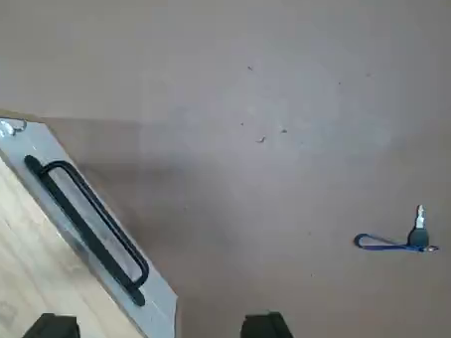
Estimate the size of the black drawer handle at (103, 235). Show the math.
True span ≈ 17.2 cm
Opposite edges: (48, 163), (141, 285)
Apparent span = √((141 − 48)² + (285 − 163)²) = 153 px
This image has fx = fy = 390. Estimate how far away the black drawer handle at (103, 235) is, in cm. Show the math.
Distance = focal length × true span / apparent span = 390 × 17.2 / 153 = 43.8 cm
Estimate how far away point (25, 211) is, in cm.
37.0
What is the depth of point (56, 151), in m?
0.513
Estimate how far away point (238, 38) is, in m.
0.538
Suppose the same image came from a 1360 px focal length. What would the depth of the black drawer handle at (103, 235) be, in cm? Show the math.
Distance = focal length × true span / apparent span = 1360 × 17.2 / 153 = 152.9 cm
